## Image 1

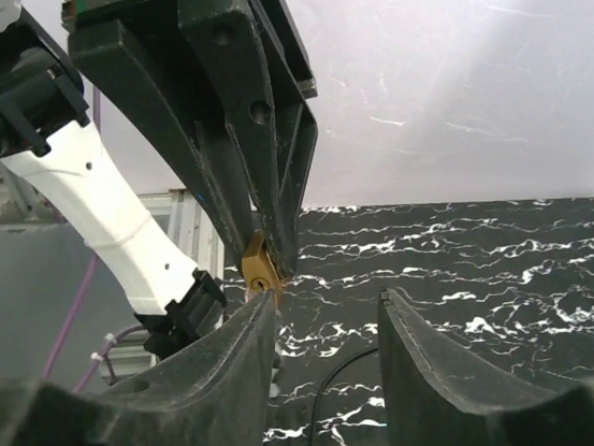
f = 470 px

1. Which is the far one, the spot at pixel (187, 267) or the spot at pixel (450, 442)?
spot at pixel (187, 267)
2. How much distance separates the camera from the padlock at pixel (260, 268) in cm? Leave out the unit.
20.5
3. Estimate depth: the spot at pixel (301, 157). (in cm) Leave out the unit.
23.3
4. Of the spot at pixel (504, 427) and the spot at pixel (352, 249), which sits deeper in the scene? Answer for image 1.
spot at pixel (352, 249)
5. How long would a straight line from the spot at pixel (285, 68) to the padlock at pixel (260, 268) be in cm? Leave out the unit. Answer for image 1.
8.4
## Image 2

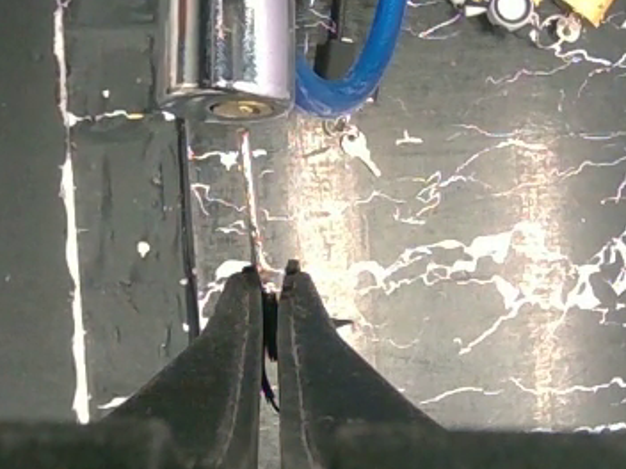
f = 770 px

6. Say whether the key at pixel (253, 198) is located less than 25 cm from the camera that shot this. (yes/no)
no
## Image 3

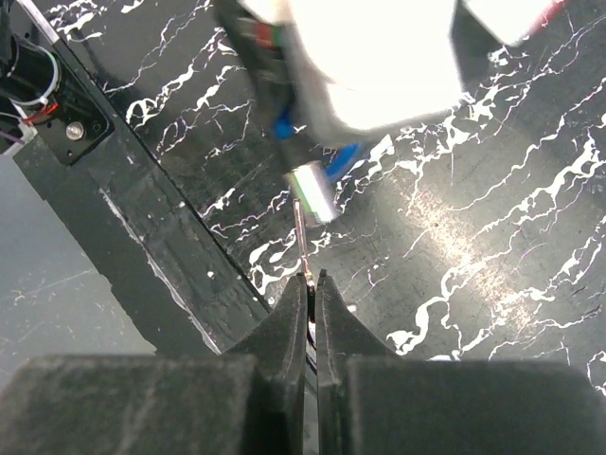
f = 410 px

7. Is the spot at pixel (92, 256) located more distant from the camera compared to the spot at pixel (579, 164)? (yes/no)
yes
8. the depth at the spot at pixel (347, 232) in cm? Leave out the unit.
39.3
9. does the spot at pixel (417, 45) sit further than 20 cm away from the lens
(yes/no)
no
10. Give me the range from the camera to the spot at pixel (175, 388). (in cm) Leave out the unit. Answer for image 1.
7.3
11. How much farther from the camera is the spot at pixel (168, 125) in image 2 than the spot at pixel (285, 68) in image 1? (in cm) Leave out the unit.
24.9
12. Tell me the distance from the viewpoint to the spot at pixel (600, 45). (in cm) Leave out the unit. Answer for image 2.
48.4
